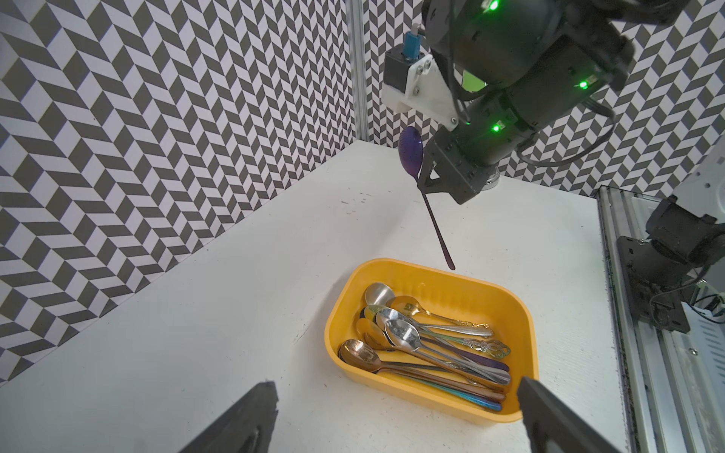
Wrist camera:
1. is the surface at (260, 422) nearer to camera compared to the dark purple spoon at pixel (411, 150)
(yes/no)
yes
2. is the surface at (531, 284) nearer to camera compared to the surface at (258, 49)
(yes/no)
yes
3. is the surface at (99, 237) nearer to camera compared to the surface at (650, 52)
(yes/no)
yes
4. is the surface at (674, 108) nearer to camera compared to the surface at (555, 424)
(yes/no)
no
